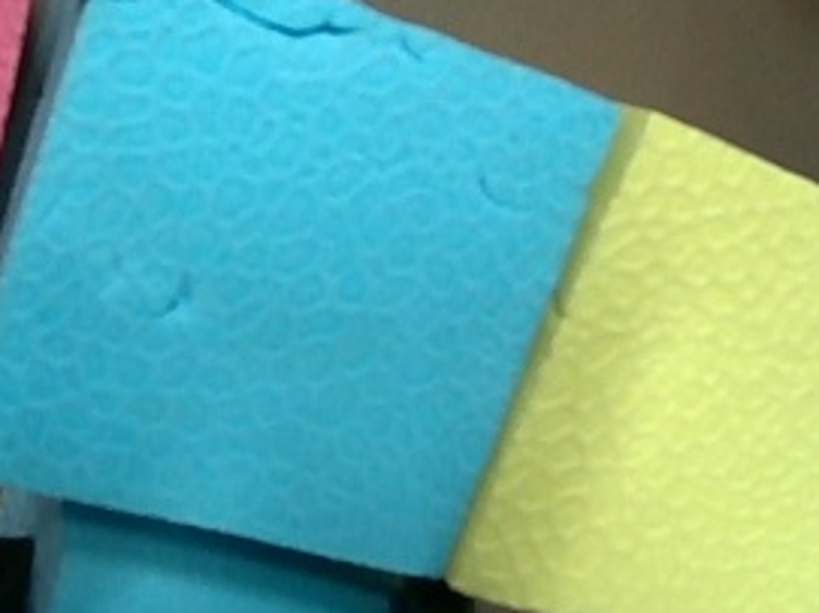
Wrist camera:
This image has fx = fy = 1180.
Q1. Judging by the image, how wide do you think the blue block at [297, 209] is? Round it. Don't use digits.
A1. six centimetres

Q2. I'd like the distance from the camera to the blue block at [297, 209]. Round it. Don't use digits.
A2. twelve centimetres

